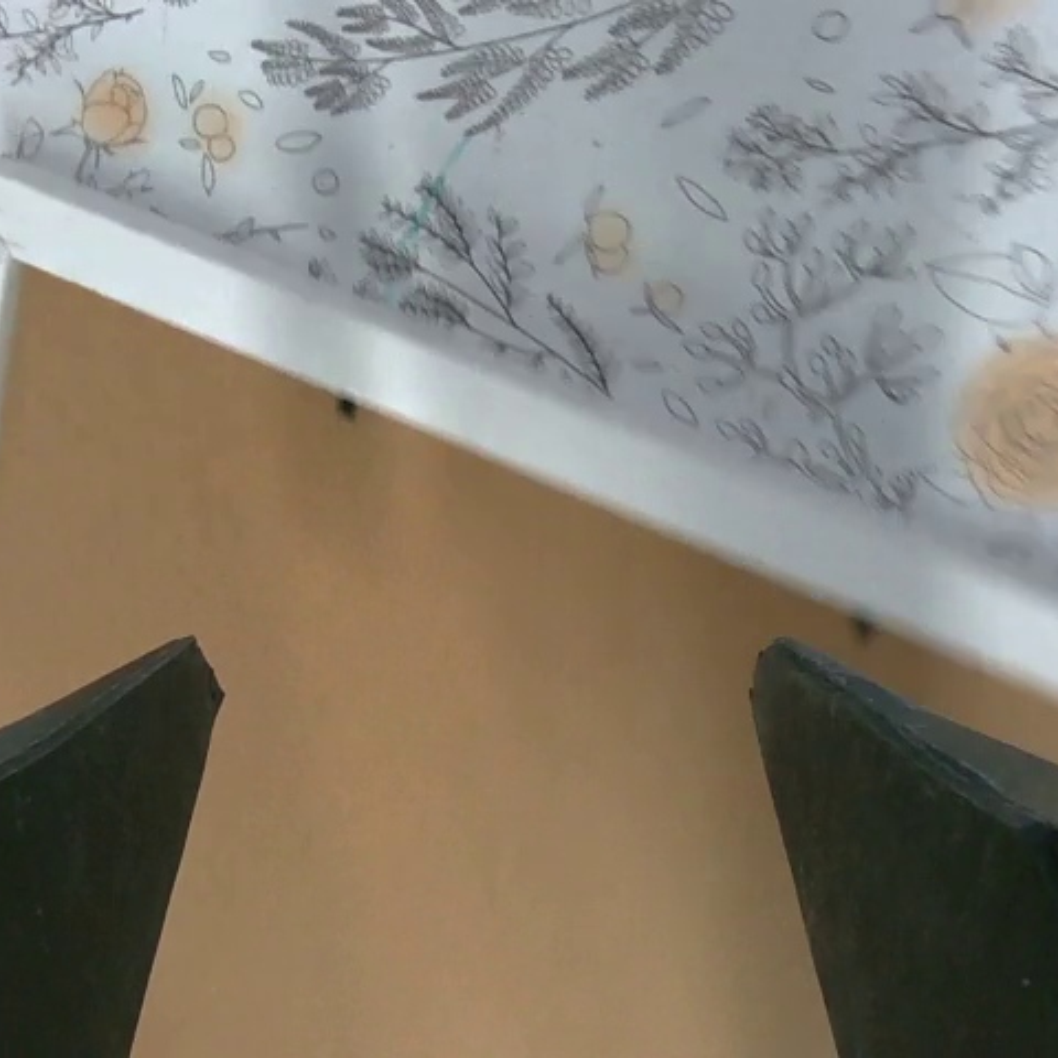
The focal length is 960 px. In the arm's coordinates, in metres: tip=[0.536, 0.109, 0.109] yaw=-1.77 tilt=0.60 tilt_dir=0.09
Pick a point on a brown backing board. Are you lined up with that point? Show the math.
Brown backing board: pixel (486, 882)
Spot straight below the gripper: (558, 503)
Offset right in the picture ≈ -0.020 m
Offset up in the picture ≈ -0.116 m
Picture right, in the arm's axes = (cos(yaw), sin(yaw)) = (cos(-1.77), sin(-1.77)) = (-0.198, -0.980)
Picture up, in the arm's axes = (-sin(yaw), cos(yaw)) = (0.980, -0.198)
Move = offset right × picture right + offset up × picture up = -0.020 × (-0.198, -0.980) + (-0.116) × (0.980, -0.198) = (-0.110, 0.043) m
Target = tip + move = (0.536, 0.109) + (-0.110, 0.043) = (0.426, 0.152) m
Distance to move = √((-0.110)² + 0.043²) = 0.118 m
Lined up (within 0.02 m)? 0.118 ≥ 0.02, so no
